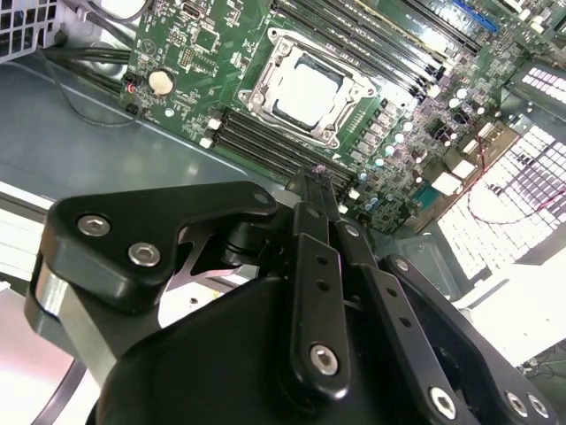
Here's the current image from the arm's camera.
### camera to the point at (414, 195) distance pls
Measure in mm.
Approximately 357 millimetres.

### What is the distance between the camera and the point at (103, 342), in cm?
Depth: 6.4 centimetres.

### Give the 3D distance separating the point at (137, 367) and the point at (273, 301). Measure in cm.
I get 3.5 centimetres.

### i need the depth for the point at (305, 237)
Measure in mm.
Roughly 99 millimetres from the viewpoint.

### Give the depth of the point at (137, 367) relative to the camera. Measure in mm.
Roughly 56 millimetres.

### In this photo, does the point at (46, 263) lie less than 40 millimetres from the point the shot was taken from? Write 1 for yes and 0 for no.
0

